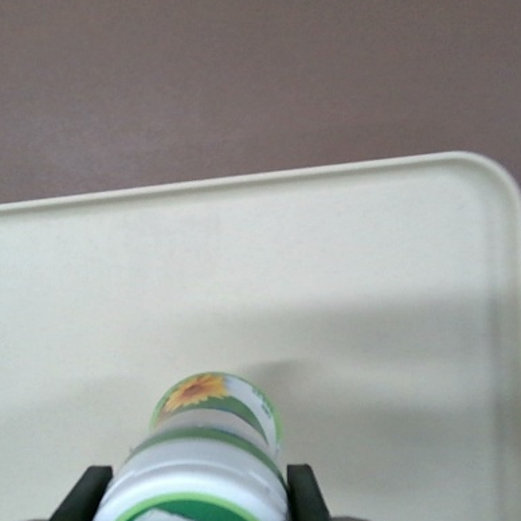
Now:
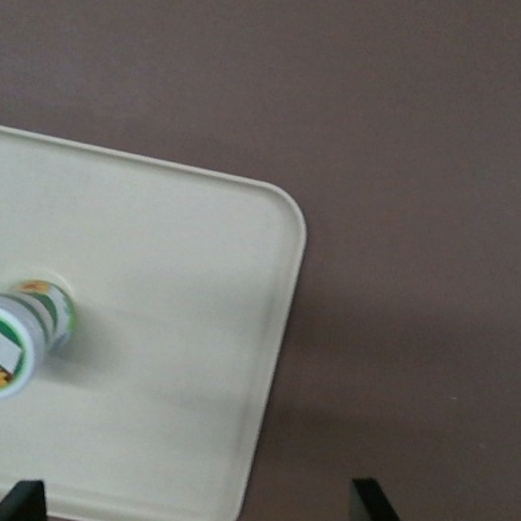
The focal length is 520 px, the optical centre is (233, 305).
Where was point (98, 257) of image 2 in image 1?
[256, 316]
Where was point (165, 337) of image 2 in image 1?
[368, 393]
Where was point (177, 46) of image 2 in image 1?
[282, 25]
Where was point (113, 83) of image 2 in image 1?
[216, 98]
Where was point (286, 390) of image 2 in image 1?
out of view
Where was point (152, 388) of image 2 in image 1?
[369, 464]
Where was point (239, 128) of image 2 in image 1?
[388, 97]
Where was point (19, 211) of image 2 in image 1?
[145, 290]
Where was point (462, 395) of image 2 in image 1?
out of view
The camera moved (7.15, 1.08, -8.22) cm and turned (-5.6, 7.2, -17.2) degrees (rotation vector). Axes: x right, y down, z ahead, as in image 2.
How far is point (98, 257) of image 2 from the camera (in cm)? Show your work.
Match in image 1: (256, 316)
Lens distortion: small
Corrected for the turn = (256, 316) rotated by (5.6, -7.2, 17.2) degrees = (195, 262)
Parallax in x = 195 - 98 = 97 px
Pixels from centre = 195 - 233 = -38 px
Depth = (focal length × move right - pixels from centre × move ahead) / parallax = (520 × 7.15 - (-38) × (-8.22)) / 97 = (3718 - 312.36) / 97 = 3405.64 / 97 = 35.1 cm
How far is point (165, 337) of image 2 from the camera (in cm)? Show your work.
Match in image 1: (368, 393)
Lens distortion: small
Corrected for the turn = (368, 393) rotated by (5.6, -7.2, 17.2) degrees = (276, 366)
Parallax in x = 276 - 165 = 111 px
Pixels from centre = 276 - 233 = 43 px
Depth = (focal length × move right - pixels from centre × move ahead) / parallax = (520 × 7.15 - 43 × (-8.22)) / 111 = (3718 - (-353.46)) / 111 = 4071.46 / 111 = 36.7 cm
